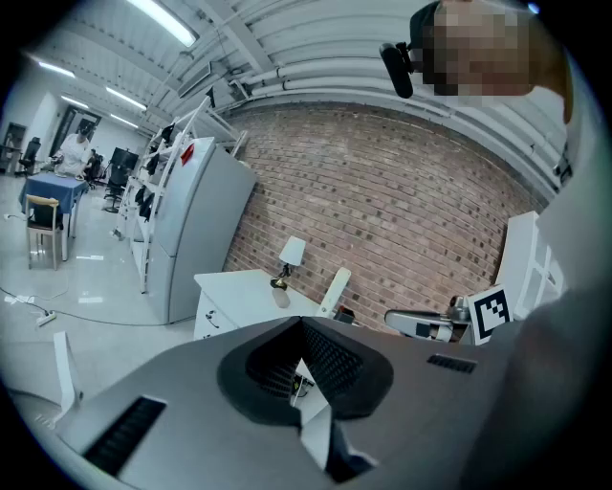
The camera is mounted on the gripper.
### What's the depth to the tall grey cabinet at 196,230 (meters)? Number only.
0.92

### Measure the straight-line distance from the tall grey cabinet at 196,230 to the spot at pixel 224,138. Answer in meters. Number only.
1.31

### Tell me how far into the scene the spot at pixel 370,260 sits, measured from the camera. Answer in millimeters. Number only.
942

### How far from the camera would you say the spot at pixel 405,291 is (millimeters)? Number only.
845

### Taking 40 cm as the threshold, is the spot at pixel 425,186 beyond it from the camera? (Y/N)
Y

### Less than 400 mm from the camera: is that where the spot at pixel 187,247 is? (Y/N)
N

